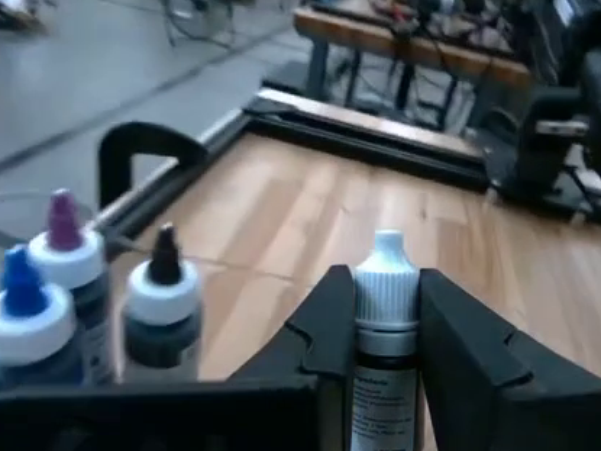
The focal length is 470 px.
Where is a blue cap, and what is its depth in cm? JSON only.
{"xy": [23, 309], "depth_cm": 15.5}
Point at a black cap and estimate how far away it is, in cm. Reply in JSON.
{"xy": [164, 261], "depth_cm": 18.9}
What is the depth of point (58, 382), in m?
0.168
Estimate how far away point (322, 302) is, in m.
0.084
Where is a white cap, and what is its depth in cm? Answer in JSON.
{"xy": [383, 347], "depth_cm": 9.6}
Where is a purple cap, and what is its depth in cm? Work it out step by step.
Position in the image: (68, 244)
Edges: (65, 190), (65, 250)
Size in the image = 250 − 190 = 60 px
Physical size ≈ 2.4 cm
Distance from the camera = focal length × physical size ÷ size in the image = 470 × 2.4 ÷ 60 = 18.8 cm
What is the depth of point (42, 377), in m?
0.164
